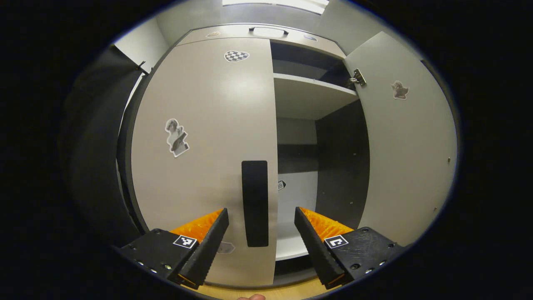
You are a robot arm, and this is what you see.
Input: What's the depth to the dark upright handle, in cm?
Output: 14.1 centimeters
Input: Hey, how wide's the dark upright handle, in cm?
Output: 2.8 centimeters
